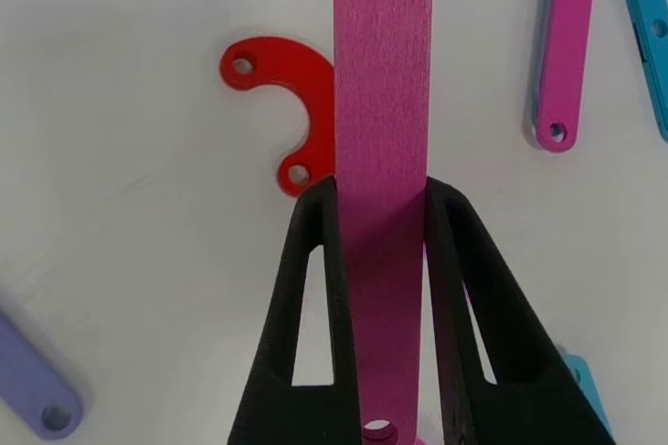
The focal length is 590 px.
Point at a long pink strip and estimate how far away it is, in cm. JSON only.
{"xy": [384, 82], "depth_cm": 11.3}
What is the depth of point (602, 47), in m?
0.295
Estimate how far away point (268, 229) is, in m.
0.244
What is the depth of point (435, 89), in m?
0.269
